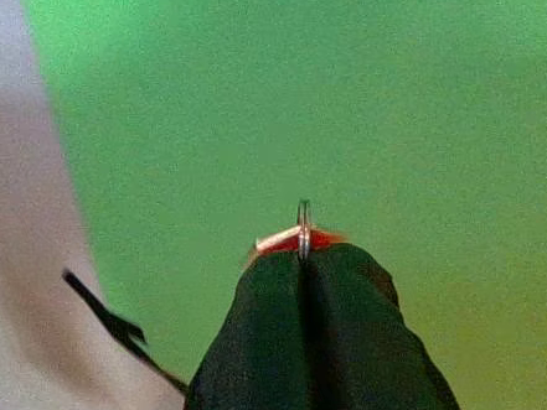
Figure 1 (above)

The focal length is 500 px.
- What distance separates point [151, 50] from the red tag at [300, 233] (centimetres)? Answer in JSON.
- {"value_cm": 10.8}
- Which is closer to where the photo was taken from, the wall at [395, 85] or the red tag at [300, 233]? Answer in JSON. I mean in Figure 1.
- {"value": "red tag"}
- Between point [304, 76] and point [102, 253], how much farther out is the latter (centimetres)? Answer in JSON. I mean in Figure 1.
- {"value_cm": 11.7}
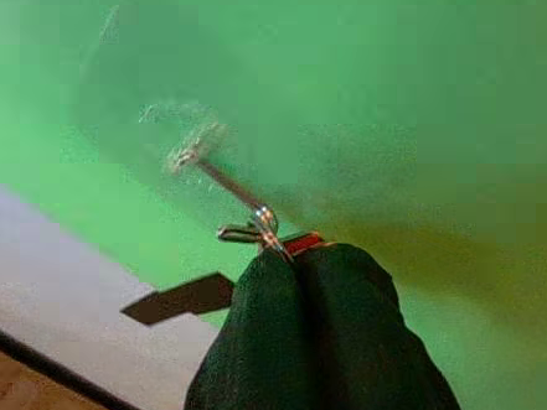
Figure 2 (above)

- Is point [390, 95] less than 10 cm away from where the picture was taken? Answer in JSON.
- {"value": true}
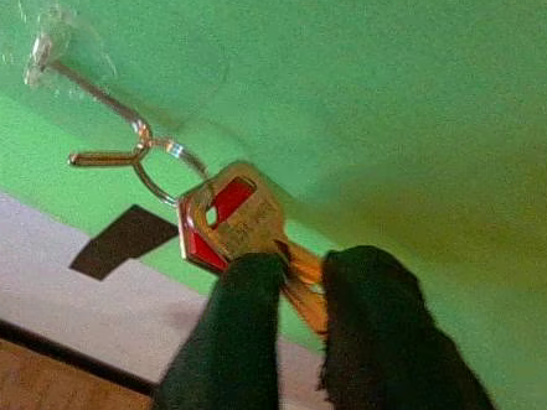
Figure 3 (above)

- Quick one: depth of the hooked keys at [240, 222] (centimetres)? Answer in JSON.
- {"value_cm": 10.1}
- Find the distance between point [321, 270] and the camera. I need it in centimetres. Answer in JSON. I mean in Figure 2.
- {"value_cm": 8.2}
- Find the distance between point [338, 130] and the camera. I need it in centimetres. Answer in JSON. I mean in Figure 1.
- {"value_cm": 15.6}
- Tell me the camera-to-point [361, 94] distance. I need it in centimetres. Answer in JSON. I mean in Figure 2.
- {"value_cm": 8.2}
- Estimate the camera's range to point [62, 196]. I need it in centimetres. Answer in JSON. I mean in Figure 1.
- {"value_cm": 26.6}
